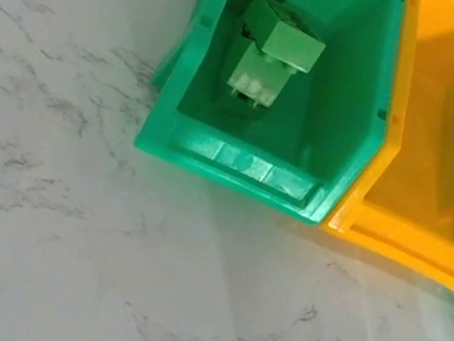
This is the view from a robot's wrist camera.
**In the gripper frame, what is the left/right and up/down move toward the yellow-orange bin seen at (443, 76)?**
right by 7.7 inches, down by 4.0 inches

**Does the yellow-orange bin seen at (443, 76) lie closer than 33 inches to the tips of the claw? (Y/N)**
Y

